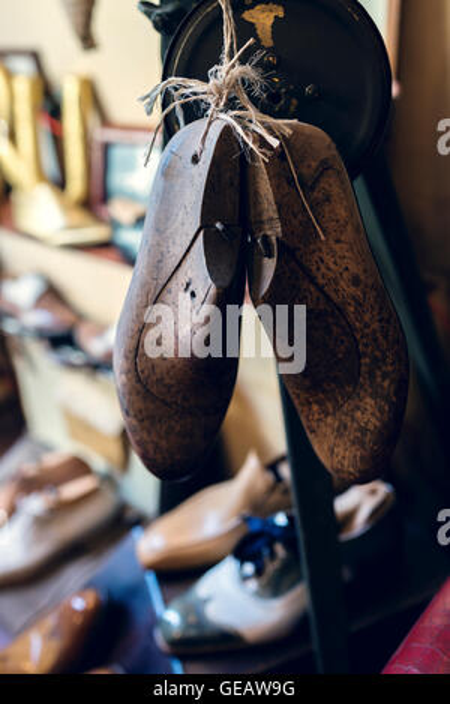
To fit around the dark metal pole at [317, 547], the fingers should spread 3.1 centimetres.
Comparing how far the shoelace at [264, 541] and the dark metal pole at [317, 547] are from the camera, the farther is the shoelace.
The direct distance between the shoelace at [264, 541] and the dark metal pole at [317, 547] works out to 20.6 centimetres.
